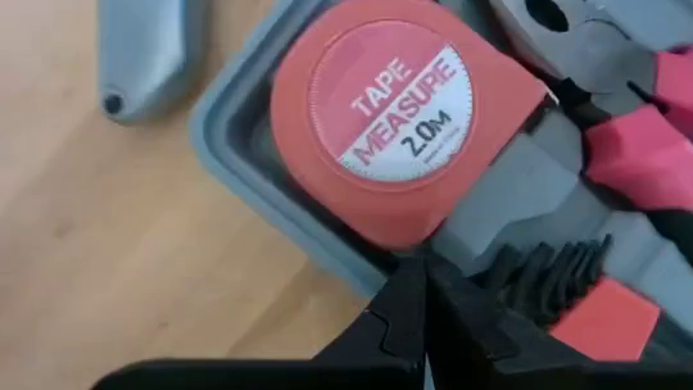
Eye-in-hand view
sensor-to-red tape measure at pixel (376,122) distance (centimeters) = 9.9
3D dist the red tape measure at pixel (376,122) to the point at (598,95) (centimeters) = 6.4
distance the point at (226,119) to the point at (503,161) (centimeters) = 7.3
distance camera to the point at (503,161) (centimeters) = 10.4
sensor-to-point at (226,119) distance (centimeters) = 11.3
range delta the point at (321,293) minus the point at (499,114) (centimeters) = 2.6
measured depth of the point at (669,60) (centimeters) = 11.3
which farther the point at (75,364) or the point at (598,95) = point at (75,364)
